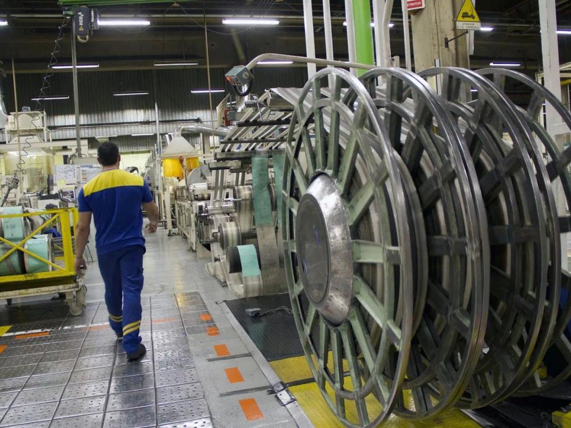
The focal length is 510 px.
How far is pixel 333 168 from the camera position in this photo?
2593mm

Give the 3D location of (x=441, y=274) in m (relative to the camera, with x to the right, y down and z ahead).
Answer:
(0.71, 0.27, 2.30)

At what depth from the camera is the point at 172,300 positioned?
6507 mm

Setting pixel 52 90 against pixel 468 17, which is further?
pixel 52 90

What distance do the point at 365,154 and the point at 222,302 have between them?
4461 millimetres

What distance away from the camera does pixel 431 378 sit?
2222 mm

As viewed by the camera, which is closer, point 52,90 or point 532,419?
point 532,419

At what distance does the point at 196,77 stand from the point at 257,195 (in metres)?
21.7

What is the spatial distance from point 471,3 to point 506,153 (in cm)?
208

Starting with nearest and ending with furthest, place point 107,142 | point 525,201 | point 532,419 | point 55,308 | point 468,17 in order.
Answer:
point 525,201, point 532,419, point 468,17, point 107,142, point 55,308

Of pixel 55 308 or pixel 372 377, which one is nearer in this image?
pixel 372 377

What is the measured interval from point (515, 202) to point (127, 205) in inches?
124

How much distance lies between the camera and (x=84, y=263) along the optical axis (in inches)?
193

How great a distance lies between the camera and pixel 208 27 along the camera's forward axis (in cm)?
1978

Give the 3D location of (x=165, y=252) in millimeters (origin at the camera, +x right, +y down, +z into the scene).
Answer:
(-2731, 874, 11690)

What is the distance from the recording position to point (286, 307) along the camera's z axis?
5.74 meters

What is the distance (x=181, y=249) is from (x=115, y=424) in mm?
8941

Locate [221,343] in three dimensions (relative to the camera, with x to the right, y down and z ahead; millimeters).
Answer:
(-581, 1176, 4667)

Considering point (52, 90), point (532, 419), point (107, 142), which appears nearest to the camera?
point (532, 419)

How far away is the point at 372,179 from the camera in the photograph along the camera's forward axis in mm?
2121

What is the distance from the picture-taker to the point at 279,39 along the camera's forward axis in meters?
20.4

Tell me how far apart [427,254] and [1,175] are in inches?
711

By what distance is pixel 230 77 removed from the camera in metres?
4.11
